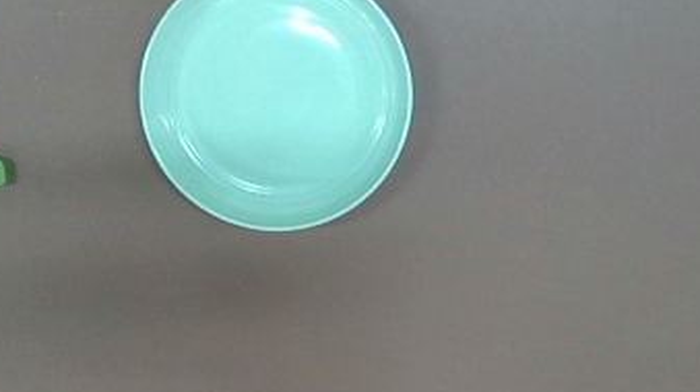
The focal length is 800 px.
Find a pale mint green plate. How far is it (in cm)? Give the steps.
Position in the image: (275, 77)
Endpoints: (141, 94), (411, 94)
Size in pixels = 411 - 141 = 270 px
Physical size ≈ 19.7 cm
Distance from the camera = focal length * physical size / size in pixels = 800 * 19.7 / 270 = 58.4 cm
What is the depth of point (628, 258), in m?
0.618
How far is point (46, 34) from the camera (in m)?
0.603
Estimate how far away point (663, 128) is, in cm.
60.1
